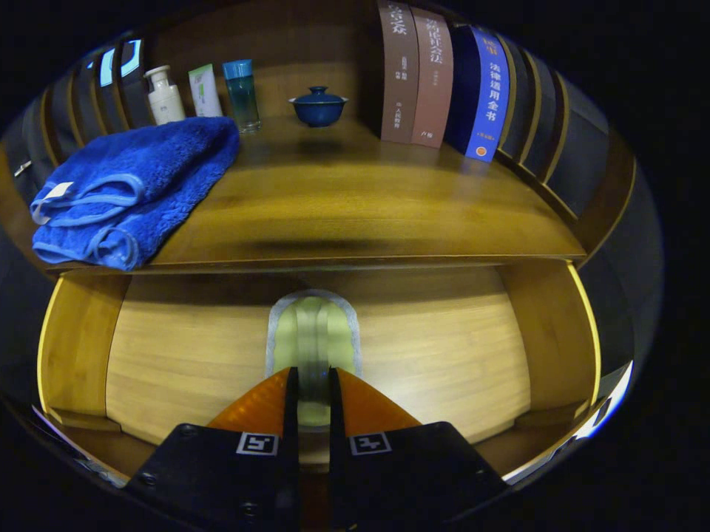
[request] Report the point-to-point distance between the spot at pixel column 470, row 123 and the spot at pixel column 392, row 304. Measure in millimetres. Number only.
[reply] 255
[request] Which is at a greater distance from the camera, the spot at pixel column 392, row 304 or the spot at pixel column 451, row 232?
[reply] spot at pixel column 392, row 304
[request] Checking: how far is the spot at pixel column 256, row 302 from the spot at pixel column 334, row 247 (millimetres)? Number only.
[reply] 138
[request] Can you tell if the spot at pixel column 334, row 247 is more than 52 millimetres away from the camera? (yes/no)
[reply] yes
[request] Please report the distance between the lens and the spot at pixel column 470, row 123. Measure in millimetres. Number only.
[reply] 207
